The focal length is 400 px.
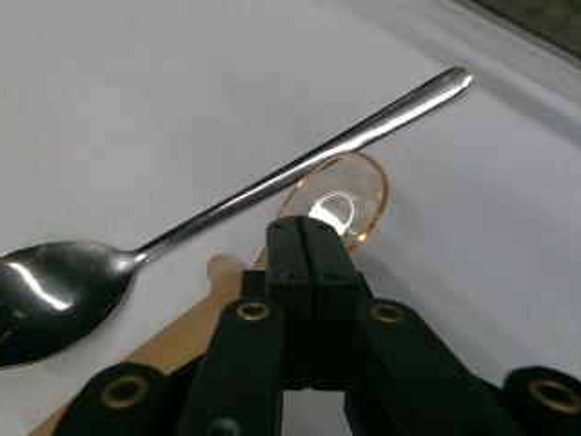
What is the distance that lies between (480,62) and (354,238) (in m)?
0.088

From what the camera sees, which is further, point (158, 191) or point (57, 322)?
point (158, 191)

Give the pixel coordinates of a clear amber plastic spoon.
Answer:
(349,193)

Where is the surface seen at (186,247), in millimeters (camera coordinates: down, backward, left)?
(10, -125, 34)

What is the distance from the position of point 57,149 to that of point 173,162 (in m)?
0.045

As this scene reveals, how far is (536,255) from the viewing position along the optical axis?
12.5 centimetres

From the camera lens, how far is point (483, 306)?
0.119 m

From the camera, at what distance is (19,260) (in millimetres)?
109

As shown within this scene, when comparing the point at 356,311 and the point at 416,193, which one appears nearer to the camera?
the point at 356,311

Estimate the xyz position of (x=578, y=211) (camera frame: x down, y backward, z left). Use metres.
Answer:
(-0.002, -0.130, -0.089)

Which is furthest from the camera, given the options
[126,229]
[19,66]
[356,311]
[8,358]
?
[19,66]

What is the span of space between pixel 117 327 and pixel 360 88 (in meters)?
0.118

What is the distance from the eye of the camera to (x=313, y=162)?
0.448ft

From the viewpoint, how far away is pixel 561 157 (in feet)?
0.452

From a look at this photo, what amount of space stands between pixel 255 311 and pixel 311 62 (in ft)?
0.371

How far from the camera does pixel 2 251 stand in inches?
4.84

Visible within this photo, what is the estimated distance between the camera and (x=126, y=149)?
138mm

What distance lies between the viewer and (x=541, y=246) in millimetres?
126

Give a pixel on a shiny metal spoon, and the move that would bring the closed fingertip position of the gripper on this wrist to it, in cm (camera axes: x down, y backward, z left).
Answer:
(91,277), offset (1.1, -0.1, 5.9)
